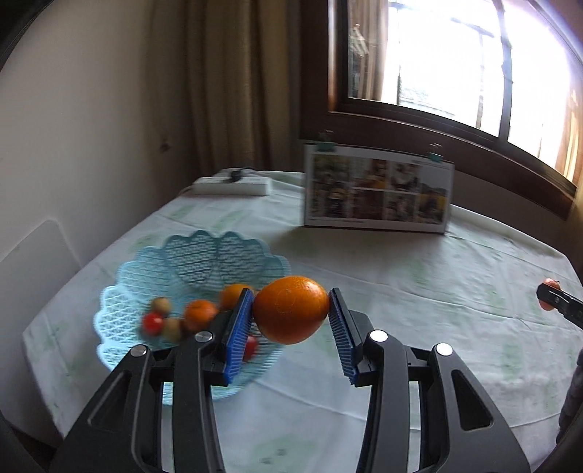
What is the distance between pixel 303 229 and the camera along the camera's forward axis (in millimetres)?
384

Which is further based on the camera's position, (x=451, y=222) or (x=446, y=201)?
(x=451, y=222)

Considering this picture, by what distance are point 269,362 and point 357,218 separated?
0.299 m

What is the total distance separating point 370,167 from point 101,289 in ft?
1.582

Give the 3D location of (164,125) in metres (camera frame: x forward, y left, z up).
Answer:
(0.641, 0.446, 0.407)

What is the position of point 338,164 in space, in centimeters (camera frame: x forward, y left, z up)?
(35.2, -8.2, 12.4)

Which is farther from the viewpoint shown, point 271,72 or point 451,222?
point 271,72

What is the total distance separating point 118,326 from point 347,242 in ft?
1.128

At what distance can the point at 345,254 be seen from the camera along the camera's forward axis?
1.076ft

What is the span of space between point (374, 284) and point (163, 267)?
0.279m

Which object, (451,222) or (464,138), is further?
(464,138)

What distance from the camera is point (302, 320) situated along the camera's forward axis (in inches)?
3.88

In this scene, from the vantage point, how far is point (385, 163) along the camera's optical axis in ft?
1.129

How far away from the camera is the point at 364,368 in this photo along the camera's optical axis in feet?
0.205

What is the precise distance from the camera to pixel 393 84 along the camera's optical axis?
0.818m

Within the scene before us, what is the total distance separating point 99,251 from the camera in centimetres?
53.0

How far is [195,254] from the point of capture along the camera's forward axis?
0.276m

